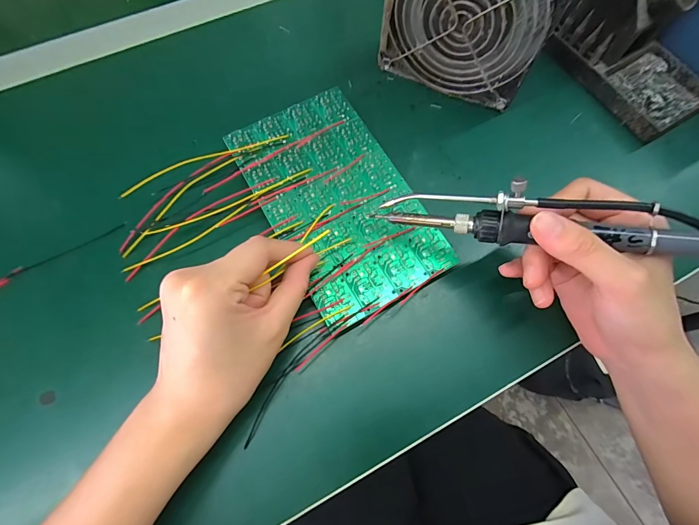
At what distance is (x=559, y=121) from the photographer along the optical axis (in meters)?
0.30

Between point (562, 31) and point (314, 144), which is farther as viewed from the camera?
point (562, 31)

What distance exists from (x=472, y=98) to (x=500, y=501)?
35.6 centimetres

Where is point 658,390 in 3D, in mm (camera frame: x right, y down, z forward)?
(182, 75, 209)

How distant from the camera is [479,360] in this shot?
0.794 ft

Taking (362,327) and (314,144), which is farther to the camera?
(314,144)

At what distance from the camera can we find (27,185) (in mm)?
385

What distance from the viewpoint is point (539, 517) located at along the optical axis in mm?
317

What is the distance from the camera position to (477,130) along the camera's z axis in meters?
0.30

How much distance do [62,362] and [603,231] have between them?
0.34 meters

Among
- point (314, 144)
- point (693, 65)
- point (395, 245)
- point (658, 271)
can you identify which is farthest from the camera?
point (693, 65)

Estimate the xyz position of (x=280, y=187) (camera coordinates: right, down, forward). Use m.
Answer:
(-0.051, -0.055, 0.262)

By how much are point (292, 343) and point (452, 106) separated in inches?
9.39

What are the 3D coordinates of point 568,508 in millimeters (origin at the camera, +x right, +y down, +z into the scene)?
(199, 223, 325)

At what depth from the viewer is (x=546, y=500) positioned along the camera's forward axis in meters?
0.33

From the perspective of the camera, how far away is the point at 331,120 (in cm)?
28.2

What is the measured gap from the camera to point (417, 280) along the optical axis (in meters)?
0.24

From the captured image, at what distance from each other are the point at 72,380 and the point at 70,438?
0.04 m

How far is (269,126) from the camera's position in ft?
0.92

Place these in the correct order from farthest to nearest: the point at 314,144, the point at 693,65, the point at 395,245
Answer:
the point at 693,65 > the point at 314,144 > the point at 395,245

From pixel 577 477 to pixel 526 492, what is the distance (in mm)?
754

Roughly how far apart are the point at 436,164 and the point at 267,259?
16.8 centimetres

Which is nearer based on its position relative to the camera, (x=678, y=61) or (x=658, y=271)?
(x=658, y=271)
